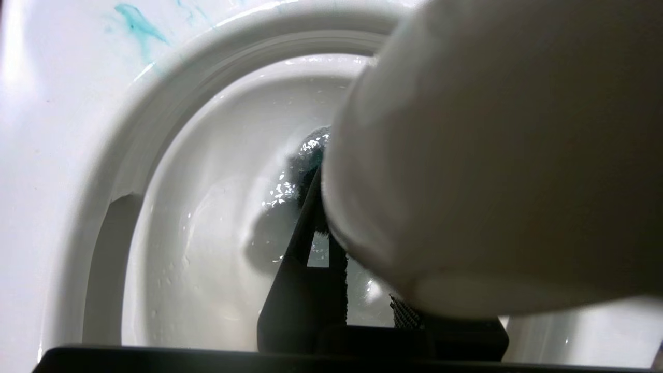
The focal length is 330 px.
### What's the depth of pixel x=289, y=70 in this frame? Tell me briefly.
Maybe 21.6 cm.

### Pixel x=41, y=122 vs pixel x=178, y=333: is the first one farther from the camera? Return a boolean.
false

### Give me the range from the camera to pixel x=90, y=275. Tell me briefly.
18.9 cm or so.

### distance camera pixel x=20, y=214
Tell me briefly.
Depth: 16.5 cm.

